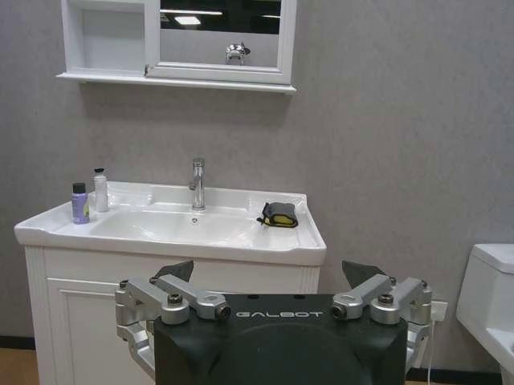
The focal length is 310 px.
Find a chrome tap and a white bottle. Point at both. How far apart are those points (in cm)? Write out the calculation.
Chrome tap: pixel (197, 186), depth ≈ 108.8 cm
White bottle: pixel (100, 180), depth ≈ 101.0 cm
Offset across the image ≈ 30.0 cm
Depth offset = 108.8 - 101.0 = 7.8 cm
Total distance = √(offset across the image² + depth offset²) = √(30.0² + 7.8²) = 31.0 cm
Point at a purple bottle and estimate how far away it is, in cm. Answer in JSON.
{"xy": [79, 198], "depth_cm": 89.2}
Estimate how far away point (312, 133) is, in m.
1.13
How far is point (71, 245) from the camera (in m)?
0.77
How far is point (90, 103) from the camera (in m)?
1.13
